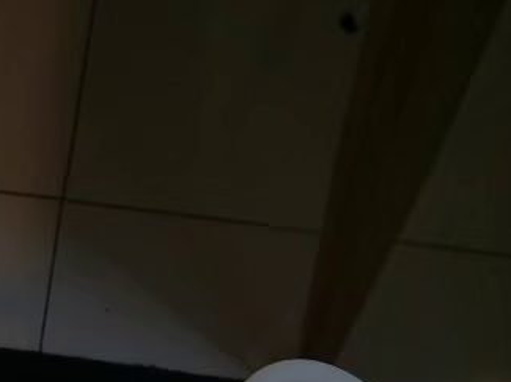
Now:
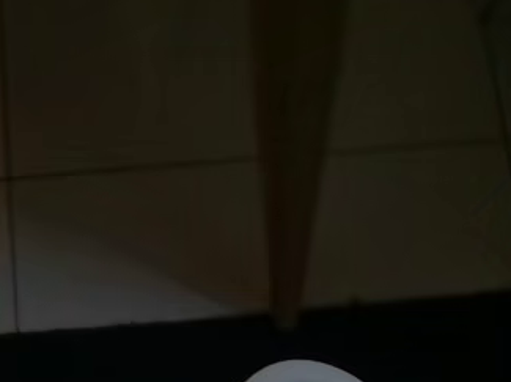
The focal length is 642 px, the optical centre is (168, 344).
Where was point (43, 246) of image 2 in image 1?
[82, 272]
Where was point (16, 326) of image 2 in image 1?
[39, 345]
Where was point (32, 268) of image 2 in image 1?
[67, 291]
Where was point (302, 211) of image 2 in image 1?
[349, 313]
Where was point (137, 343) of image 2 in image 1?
out of view
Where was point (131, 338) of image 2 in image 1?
[149, 381]
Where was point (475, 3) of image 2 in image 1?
out of view
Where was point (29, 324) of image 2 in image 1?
[53, 346]
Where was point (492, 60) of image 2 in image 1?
out of view
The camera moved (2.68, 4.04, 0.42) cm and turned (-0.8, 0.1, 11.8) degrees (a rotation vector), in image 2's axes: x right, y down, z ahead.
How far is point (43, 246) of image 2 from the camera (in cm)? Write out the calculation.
Match in image 1: (82, 272)
Lens distortion: small
Corrected for the turn = (82, 272) rotated by (0.8, -0.1, -11.8) degrees = (67, 282)
Disparity in y = 282 - 246 = 36 px
Pixels from centre = 282 - 344 = -62 px
Depth = (focal length * move down - pixels from centre * move ahead) / disparity = (642 * 4.04 - (-62) * 0.42) / 36 = (2593.68 - (-26.04)) / 36 = 2619.72 / 36 = 72.8 cm
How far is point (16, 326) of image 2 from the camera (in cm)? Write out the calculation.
Match in image 1: (39, 345)
Lens distortion: small
Corrected for the turn = (39, 345) rotated by (0.8, -0.1, -11.8) degrees = (40, 363)
Disparity in y = 363 - 326 = 37 px
Pixels from centre = 363 - 344 = 19 px
Depth = (focal length * move down - pixels from centre * move ahead) / disparity = (642 * 4.04 - 19 * 0.42) / 37 = (2593.68 - 7.98) / 37 = 2585.7 / 37 = 69.9 cm
